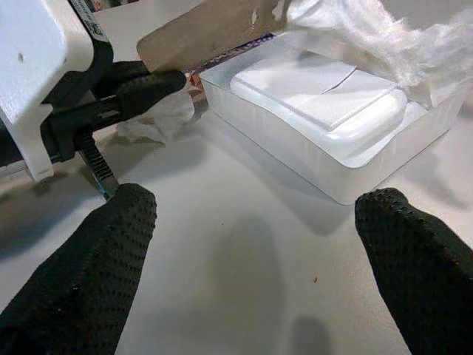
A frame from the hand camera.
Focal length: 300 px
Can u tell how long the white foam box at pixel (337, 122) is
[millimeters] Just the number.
147

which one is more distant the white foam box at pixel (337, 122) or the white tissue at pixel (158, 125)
white tissue

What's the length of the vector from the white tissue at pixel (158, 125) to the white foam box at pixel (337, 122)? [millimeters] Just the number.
130

